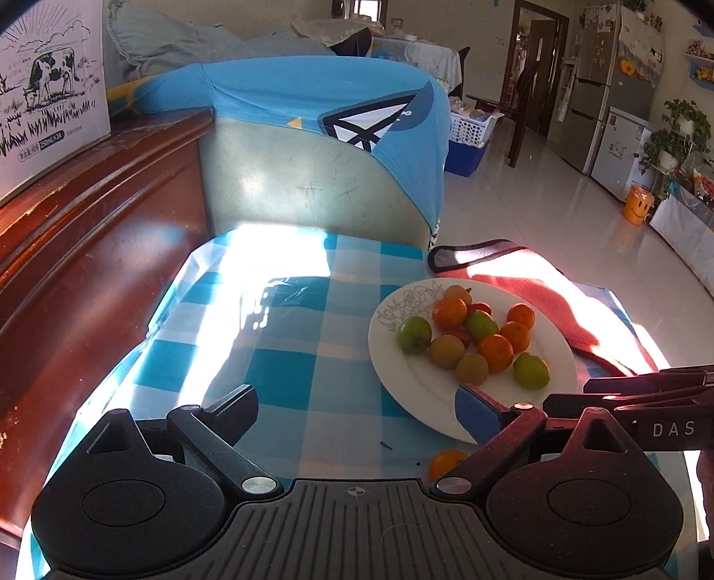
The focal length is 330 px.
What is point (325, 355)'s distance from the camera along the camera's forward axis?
286 millimetres

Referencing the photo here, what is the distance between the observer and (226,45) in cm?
67.9

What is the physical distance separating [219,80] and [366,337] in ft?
1.150

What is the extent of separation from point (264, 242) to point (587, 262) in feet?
4.393

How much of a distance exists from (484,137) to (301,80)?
151.9 centimetres

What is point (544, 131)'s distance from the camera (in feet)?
10.581

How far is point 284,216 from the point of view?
1.400 feet

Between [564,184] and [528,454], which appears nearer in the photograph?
[528,454]

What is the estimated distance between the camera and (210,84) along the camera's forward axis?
1.016 feet

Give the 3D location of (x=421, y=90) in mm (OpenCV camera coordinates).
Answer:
(71, -244, 311)

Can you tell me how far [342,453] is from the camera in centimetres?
21.8

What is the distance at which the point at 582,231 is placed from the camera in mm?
1401

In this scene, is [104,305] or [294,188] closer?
[104,305]

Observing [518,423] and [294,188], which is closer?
[518,423]

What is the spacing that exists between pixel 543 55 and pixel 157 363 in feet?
16.918

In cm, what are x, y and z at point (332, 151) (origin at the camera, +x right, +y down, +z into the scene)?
(-3.0, -18.6, 36.5)

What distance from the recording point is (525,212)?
142.7 cm

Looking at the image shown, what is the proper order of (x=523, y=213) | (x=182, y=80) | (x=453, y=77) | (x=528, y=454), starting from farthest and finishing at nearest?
(x=453, y=77) > (x=523, y=213) > (x=182, y=80) > (x=528, y=454)

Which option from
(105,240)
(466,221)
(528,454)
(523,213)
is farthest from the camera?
(523,213)

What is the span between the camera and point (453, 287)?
1.077ft

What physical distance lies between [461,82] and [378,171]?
7.841 ft

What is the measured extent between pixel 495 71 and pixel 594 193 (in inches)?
104.30

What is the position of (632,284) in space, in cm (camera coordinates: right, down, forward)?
(122.2, -10.4, 110.9)
